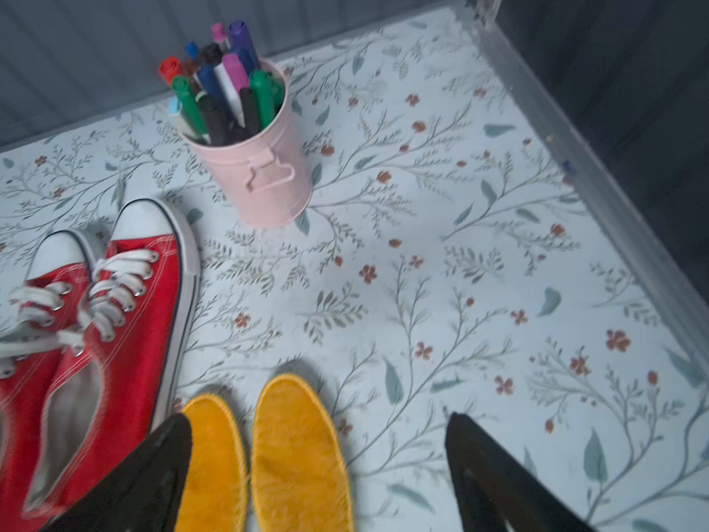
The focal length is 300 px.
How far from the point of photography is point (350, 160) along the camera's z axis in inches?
13.26

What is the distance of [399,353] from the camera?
0.261 metres

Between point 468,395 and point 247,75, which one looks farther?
point 468,395

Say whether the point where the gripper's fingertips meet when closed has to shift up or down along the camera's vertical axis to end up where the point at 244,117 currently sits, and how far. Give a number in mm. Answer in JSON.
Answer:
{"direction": "up", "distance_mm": 152}

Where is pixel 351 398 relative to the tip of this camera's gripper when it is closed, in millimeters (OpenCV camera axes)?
(6, 53, 155)

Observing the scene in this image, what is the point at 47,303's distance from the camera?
0.771 feet

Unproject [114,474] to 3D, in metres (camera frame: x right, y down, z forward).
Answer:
(-0.056, 0.045, 0.064)

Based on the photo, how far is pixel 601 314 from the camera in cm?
26.5

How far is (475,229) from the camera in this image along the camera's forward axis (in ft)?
0.978

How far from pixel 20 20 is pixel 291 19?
34.0 centimetres

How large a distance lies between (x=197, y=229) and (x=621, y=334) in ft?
1.307

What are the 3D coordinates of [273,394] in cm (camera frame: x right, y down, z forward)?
(-6.8, 9.9, 24.3)

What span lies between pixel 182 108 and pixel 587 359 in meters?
0.358

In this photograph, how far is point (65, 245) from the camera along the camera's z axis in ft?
0.878

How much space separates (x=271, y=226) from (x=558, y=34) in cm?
36.8

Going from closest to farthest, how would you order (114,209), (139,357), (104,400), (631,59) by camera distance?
(104,400) → (139,357) → (631,59) → (114,209)

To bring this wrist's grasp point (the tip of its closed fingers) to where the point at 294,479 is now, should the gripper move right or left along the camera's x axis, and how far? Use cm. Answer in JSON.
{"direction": "left", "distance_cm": 3.5}

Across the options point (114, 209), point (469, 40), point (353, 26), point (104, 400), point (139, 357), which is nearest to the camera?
point (104, 400)

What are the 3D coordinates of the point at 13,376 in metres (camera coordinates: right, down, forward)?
(-0.261, 0.079, 0.200)

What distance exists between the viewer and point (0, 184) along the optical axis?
360mm

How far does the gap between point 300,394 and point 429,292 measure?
5.48 inches

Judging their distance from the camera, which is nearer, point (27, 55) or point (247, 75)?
point (247, 75)

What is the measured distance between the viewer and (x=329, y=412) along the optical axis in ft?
0.812

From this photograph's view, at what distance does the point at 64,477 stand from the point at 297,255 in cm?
22.9

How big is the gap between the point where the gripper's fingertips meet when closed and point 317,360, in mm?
171

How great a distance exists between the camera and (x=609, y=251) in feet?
0.933
